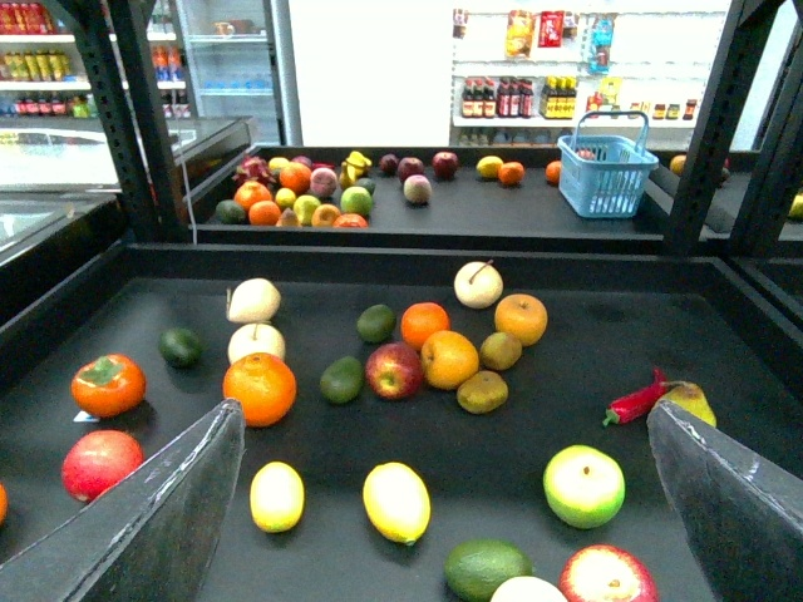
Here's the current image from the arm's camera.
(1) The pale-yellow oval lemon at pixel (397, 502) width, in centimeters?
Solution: About 8.5 centimeters, judging by the image.
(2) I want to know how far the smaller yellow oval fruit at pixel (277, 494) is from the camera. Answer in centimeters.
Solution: About 53.3 centimeters.
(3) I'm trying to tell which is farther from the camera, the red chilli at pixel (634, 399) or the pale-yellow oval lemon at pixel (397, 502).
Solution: That's the red chilli.
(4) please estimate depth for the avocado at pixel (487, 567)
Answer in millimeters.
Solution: Depth: 464 millimeters.
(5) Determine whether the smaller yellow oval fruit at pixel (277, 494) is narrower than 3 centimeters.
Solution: no
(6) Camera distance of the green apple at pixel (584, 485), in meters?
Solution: Close to 0.523 meters.
